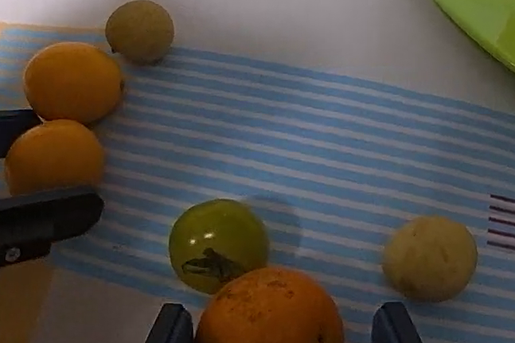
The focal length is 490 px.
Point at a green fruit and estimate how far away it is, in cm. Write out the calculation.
Location: (219, 241)
Endpoints: (172, 266), (259, 219)
Apparent size = √((259 − 172)² + (266 − 219)²) = 99 px
Real size ≈ 2.8 cm
Distance from the camera = focal length × real size ÷ apparent size = 490 × 2.8 ÷ 99 = 13.9 cm
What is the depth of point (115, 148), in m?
0.172
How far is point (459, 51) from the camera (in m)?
0.190
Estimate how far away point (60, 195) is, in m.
0.136
